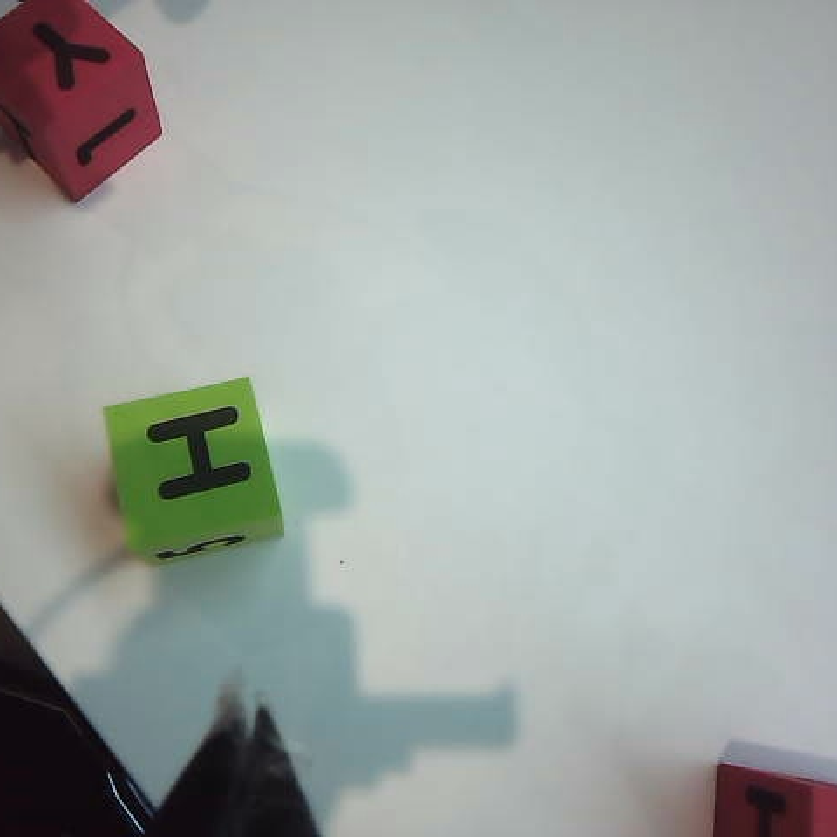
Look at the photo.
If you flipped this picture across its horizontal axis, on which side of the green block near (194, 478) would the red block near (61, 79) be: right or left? left
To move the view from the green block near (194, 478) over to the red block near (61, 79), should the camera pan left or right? left
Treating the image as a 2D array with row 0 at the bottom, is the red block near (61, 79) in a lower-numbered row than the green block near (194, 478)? no
